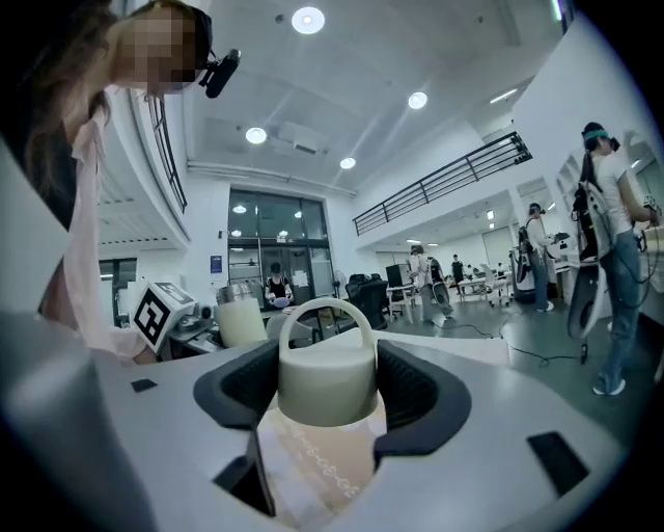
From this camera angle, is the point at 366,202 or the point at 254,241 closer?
the point at 254,241

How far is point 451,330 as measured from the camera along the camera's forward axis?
2.005 m

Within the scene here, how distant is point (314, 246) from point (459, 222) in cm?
501.7

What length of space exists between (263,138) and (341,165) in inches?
103.66

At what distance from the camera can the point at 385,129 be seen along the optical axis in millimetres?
3782

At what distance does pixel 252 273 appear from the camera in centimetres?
416.6

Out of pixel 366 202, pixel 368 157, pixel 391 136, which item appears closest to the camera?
pixel 391 136

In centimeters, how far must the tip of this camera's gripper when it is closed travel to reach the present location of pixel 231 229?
497.0

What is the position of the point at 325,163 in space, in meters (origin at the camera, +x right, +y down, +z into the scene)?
(-0.141, -3.562, 5.012)

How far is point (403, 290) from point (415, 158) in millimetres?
4252

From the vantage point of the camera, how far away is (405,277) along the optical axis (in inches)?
123.94

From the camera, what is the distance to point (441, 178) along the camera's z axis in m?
3.509

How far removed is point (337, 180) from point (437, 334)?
6.095 meters

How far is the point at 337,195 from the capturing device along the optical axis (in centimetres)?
637.3

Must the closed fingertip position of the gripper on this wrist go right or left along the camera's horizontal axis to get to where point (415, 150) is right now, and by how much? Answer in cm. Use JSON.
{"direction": "right", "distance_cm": 280.2}

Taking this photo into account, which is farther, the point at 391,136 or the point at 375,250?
the point at 375,250

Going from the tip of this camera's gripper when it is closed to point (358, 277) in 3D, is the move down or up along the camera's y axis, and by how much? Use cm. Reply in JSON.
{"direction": "down", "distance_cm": 21.6}

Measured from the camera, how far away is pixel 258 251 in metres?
4.416

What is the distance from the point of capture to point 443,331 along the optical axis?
2.073m

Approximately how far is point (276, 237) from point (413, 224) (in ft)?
14.026

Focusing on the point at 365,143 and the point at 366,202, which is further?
the point at 366,202

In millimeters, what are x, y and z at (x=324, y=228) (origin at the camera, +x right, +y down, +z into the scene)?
(-196, -1398, 6007)

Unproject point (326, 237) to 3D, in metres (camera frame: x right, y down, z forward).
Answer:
(-0.114, -1.020, 5.966)

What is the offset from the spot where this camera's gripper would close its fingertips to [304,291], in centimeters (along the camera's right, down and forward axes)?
(-80.3, 84.8, 493.4)

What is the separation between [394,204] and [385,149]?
196.1 cm

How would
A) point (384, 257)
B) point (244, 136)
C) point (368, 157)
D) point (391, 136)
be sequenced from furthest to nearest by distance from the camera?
point (384, 257)
point (368, 157)
point (391, 136)
point (244, 136)

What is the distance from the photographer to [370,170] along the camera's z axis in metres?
5.491
